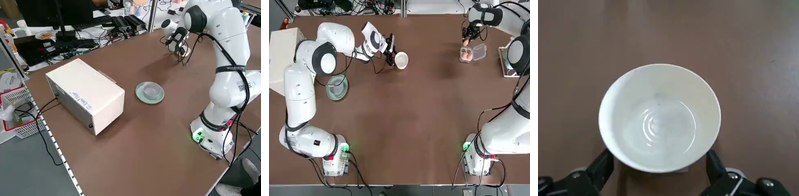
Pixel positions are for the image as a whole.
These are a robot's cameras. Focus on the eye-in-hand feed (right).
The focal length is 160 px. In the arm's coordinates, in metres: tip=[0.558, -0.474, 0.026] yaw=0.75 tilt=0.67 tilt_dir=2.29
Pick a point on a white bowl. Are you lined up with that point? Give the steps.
White bowl: at (659, 118)
Spot straight below the gripper: (660, 151)
Gap right in the image ~ -0.003 m
Gap up in the image ~ 0.035 m
Image right, in the arm's axes = (cos(yaw), sin(yaw)) = (cos(0.75), sin(0.75)) = (0.732, 0.682)
Image up, in the arm's axes = (-sin(yaw), cos(yaw)) = (-0.682, 0.732)
Move = gap right * image right + gap up * image up = -0.003 * (0.732, 0.682) + 0.035 * (-0.682, 0.732) = (-0.026, 0.024) m
Goal = tip + move = (0.558, -0.474) + (-0.026, 0.024) = (0.532, -0.450) m
Distance to move = sqrt((-0.026)**2 + 0.024**2) = 0.035 m
Lined up (within 0.02 m)? 0.035 >= 0.02, so no
